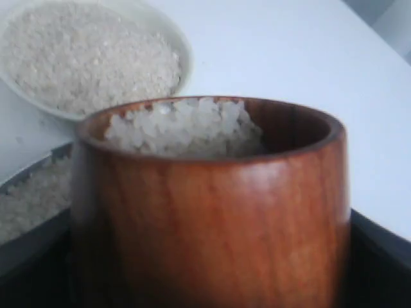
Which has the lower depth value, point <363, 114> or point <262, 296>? point <262, 296>
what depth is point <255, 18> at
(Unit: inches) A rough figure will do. 14
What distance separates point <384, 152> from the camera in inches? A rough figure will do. 12
